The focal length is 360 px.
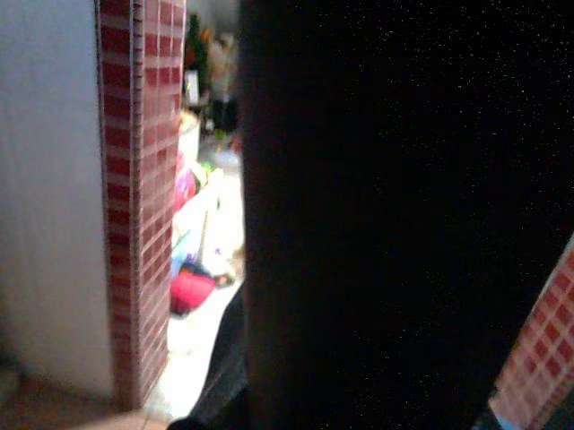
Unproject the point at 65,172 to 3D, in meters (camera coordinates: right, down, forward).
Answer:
(-0.381, -0.063, 0.623)

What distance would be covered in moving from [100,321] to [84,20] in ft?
1.834

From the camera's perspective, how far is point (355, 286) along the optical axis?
61mm

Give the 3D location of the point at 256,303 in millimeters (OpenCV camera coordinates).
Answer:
(-6, 17, 67)

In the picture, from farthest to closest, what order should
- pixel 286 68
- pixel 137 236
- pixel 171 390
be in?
pixel 171 390 > pixel 137 236 > pixel 286 68

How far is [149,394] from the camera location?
89.0 centimetres

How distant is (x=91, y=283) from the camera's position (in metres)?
0.715

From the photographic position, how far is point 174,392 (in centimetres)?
91.2

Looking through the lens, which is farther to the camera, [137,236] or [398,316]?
[137,236]

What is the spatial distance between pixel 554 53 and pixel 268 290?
0.177 ft

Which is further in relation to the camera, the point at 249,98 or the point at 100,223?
the point at 100,223

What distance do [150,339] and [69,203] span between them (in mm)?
354

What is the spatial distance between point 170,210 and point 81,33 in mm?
352

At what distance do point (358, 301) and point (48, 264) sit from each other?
2.685 feet

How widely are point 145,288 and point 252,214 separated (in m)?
0.738

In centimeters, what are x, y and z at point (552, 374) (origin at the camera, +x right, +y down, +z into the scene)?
(52.1, 32.6, 72.3)

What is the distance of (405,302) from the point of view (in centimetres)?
6.0

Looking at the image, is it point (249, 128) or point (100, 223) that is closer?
point (249, 128)

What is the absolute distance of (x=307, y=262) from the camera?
6.0 centimetres

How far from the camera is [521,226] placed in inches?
2.12

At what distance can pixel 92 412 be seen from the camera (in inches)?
32.73

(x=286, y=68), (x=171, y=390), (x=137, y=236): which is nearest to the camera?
(x=286, y=68)

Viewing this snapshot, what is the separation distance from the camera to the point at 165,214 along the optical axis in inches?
29.04
